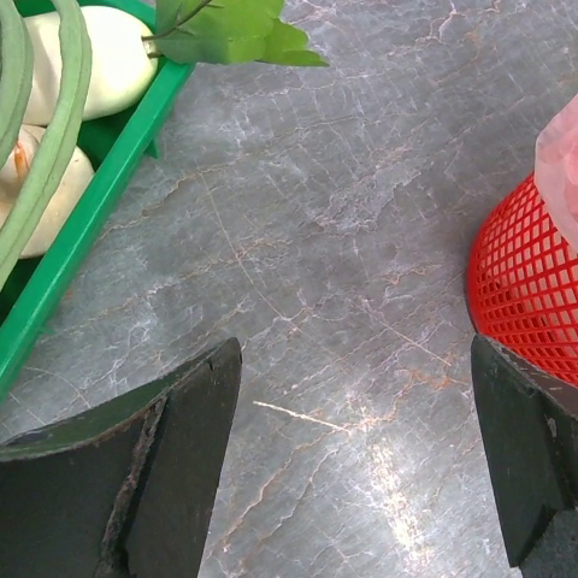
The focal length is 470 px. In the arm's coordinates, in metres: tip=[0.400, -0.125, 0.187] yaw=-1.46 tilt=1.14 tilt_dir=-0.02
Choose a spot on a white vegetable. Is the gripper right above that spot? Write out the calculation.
White vegetable: at (122, 66)
Where the gripper would land: (283, 384)
Error right in the image ≈ -0.101 m
Error up in the image ≈ 0.159 m
Image right, in the arm's axes = (cos(yaw), sin(yaw)) = (cos(-1.46), sin(-1.46)) = (0.111, -0.994)
Image up, in the arm's axes = (-sin(yaw), cos(yaw)) = (0.994, 0.111)
Move = error right × image right + error up × image up = -0.101 × (0.111, -0.994) + 0.159 × (0.994, 0.111) = (0.147, 0.118) m
New position = tip + move = (0.400, -0.125) + (0.147, 0.118) = (0.547, -0.007) m
Distance to move = √(0.147² + 0.118²) = 0.189 m
Lined up (within 0.02 m)? 0.189 ≥ 0.02, so no
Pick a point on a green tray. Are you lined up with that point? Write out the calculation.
Green tray: at (31, 289)
Where the gripper would land: (283, 384)
Error right in the image ≈ -0.128 m
Error up in the image ≈ 0.037 m
Image right, in the arm's axes = (cos(yaw), sin(yaw)) = (cos(-1.46), sin(-1.46)) = (0.111, -0.994)
Image up, in the arm's axes = (-sin(yaw), cos(yaw)) = (0.994, 0.111)
Move = error right × image right + error up × image up = -0.128 × (0.111, -0.994) + 0.037 × (0.994, 0.111) = (0.023, 0.131) m
New position = tip + move = (0.400, -0.125) + (0.023, 0.131) = (0.423, 0.006) m
Distance to move = √(0.023² + 0.131²) = 0.133 m
Lined up (within 0.02 m)? 0.133 ≥ 0.02, so no
